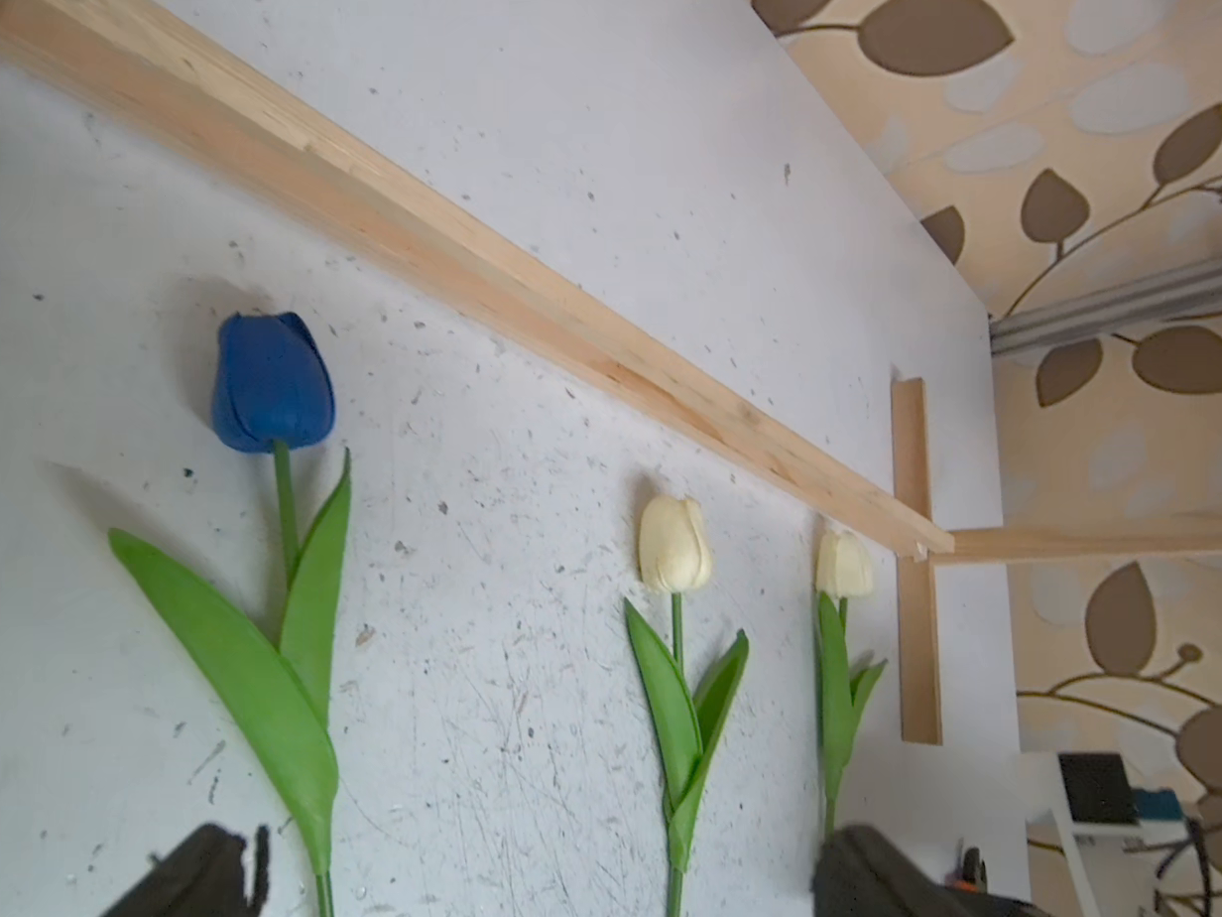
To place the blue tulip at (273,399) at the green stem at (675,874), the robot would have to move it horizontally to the right in the image.
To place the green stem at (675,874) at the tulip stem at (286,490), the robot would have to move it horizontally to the left in the image.
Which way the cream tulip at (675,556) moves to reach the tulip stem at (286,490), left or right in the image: left.
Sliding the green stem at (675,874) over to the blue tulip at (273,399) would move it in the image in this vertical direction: up.
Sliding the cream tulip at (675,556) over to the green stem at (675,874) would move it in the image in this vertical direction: down.
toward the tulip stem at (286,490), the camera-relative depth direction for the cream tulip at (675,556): closer
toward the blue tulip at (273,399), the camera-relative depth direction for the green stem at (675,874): closer
